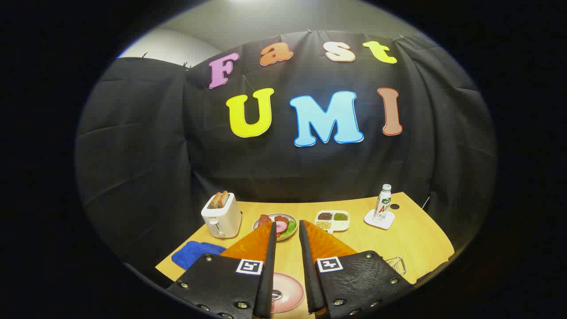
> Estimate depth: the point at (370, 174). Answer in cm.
78.9 centimetres.
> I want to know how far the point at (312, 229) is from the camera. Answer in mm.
121 millimetres.
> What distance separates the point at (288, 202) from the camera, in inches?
35.7 inches.
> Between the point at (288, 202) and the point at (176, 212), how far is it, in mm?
866 millimetres.
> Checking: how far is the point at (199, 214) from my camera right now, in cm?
101.5 centimetres.
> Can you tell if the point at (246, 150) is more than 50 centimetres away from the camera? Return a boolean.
True
